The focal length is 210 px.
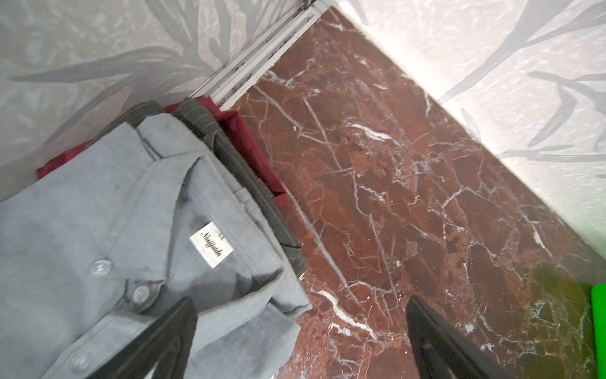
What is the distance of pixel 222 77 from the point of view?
380 mm

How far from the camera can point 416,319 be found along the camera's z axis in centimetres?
8.6

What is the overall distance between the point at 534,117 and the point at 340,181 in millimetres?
449

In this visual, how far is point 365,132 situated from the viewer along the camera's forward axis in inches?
16.18

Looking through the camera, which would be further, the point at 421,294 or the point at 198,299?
the point at 421,294

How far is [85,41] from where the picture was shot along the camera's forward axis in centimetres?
20.2

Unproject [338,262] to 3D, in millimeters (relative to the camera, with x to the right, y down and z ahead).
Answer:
(57, 108, 334)

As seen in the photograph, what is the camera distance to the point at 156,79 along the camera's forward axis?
0.29 m

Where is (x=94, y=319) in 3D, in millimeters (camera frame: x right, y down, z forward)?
(-165, 97, 169)

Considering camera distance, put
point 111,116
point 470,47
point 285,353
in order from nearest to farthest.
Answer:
point 285,353 < point 111,116 < point 470,47

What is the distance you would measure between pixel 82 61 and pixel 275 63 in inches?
10.33

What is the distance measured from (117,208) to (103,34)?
16.4 cm

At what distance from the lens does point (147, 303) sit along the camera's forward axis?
16.8 centimetres

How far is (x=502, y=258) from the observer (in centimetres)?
44.0

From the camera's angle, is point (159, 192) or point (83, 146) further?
point (83, 146)

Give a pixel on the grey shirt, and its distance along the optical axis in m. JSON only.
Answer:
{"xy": [114, 213], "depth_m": 0.188}

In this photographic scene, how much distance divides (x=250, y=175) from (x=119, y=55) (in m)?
0.19

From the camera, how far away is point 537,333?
1.382 feet
